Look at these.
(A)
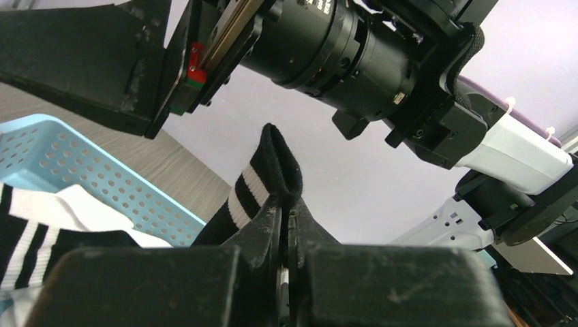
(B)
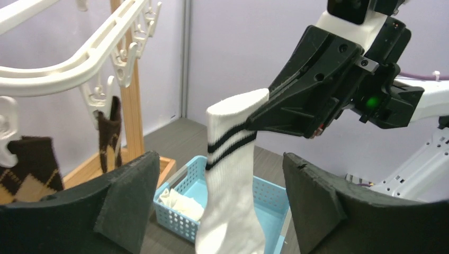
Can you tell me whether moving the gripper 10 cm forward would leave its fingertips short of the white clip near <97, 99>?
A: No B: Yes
A: No
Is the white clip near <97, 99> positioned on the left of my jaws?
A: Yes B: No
A: Yes
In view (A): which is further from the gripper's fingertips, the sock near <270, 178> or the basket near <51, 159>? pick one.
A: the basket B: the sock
A: the basket
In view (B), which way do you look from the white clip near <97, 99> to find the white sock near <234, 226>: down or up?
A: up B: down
B: down
